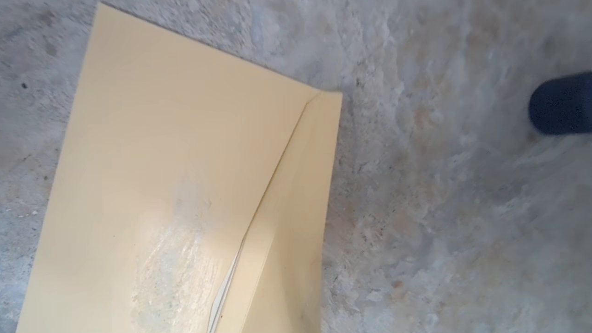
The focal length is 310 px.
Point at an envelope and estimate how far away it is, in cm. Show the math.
Pixel: (179, 254)
Edges: (43, 222), (319, 292)
Size in the image = √((319 - 43)² + (292 - 222)²) = 285 px
Real size ≈ 14.2 cm
Depth = focal length · real size / size in the image = 310 · 14.2 / 285 = 15.4 cm
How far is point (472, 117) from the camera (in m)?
0.151
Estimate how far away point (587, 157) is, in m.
0.154
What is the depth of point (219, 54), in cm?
14.7
